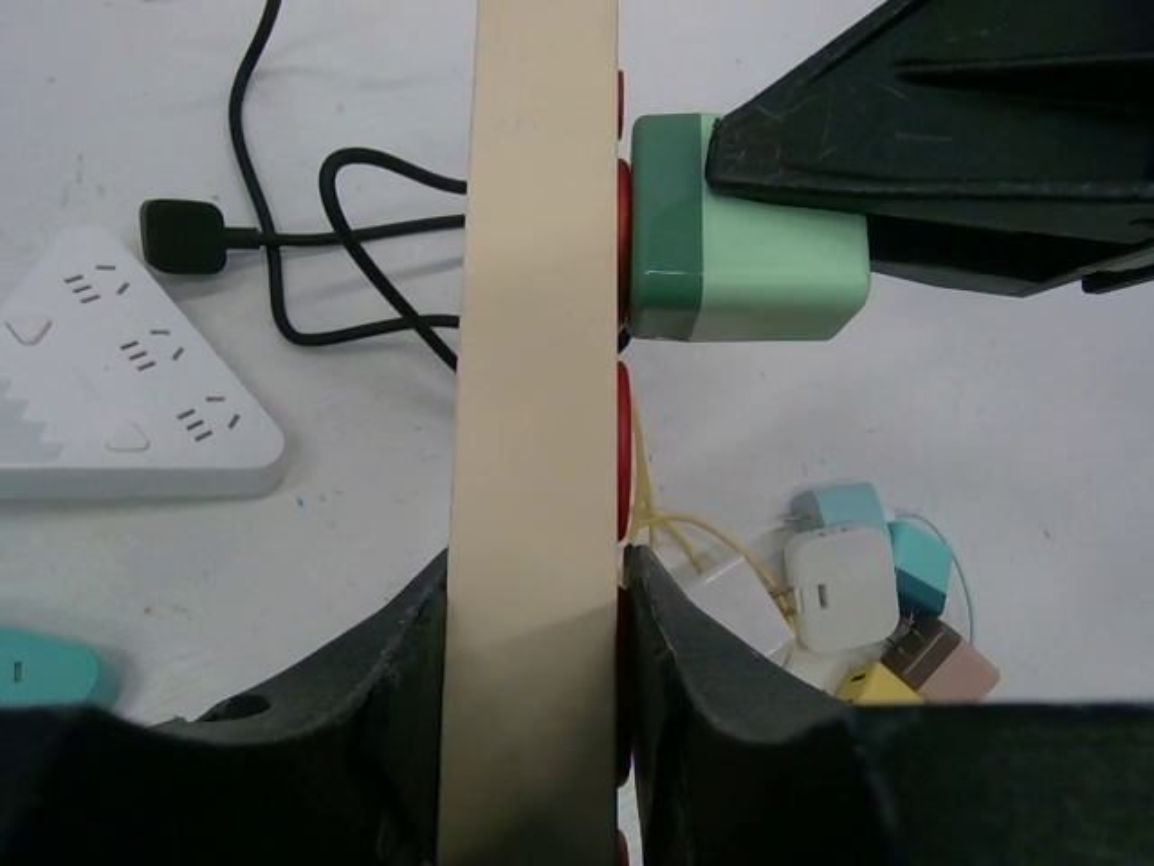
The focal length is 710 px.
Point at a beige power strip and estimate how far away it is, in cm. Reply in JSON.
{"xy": [527, 738], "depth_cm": 10.9}
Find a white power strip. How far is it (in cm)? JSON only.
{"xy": [121, 405], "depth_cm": 29.6}
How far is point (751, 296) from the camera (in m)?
0.130
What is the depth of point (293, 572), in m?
0.328
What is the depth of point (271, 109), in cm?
41.4
